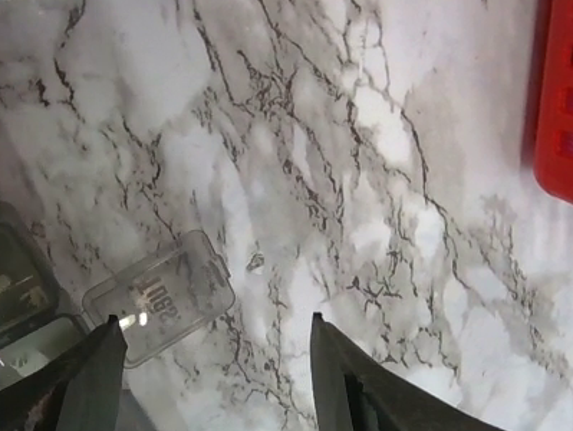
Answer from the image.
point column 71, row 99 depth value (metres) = 0.148
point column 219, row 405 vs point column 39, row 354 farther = point column 219, row 405
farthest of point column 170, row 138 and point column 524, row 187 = point column 524, row 187
